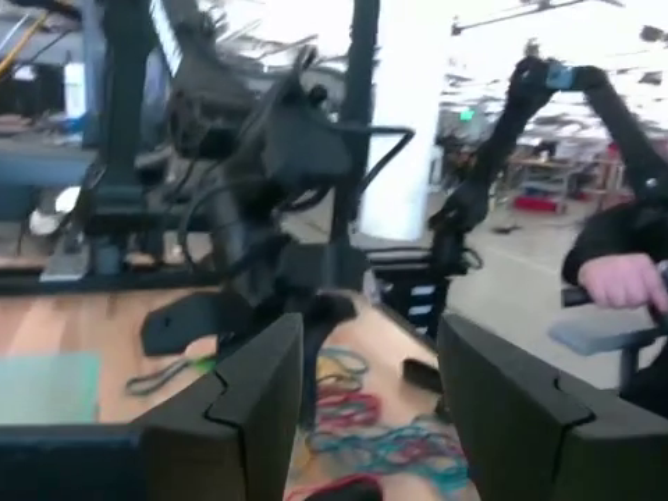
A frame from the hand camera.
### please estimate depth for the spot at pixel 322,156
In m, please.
0.298 m.

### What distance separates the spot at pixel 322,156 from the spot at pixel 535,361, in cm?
23.7 cm.

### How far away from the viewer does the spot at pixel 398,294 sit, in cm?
82.8 cm.

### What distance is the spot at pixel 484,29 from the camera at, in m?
4.106 m.

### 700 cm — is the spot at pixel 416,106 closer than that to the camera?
Yes.

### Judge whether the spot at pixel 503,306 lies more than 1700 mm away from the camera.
Yes.

